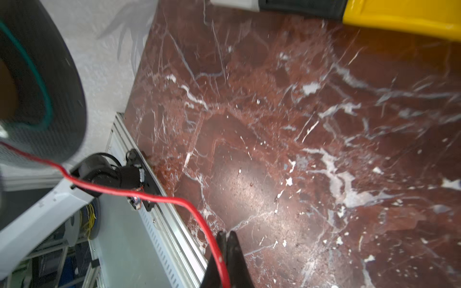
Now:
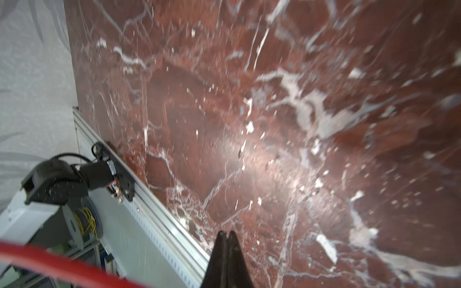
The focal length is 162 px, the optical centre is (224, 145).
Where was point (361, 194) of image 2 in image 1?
[372, 257]
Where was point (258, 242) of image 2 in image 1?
[274, 280]
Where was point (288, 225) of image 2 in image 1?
[307, 270]
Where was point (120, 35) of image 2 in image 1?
[192, 79]
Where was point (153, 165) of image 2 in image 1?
[186, 185]
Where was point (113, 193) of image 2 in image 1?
[130, 198]
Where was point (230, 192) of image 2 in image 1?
[258, 228]
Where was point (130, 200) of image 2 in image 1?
[148, 210]
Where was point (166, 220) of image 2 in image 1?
[181, 238]
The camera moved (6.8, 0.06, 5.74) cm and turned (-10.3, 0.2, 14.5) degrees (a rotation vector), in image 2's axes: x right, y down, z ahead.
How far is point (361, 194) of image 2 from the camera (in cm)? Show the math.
In image 1: (372, 257)
Lens distortion: small, but non-square pixels can throw off triangulation
Depth: about 13.1 cm
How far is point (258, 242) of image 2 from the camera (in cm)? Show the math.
In image 1: (274, 280)
Lens distortion: small, but non-square pixels can throw off triangulation
Depth: about 20.5 cm
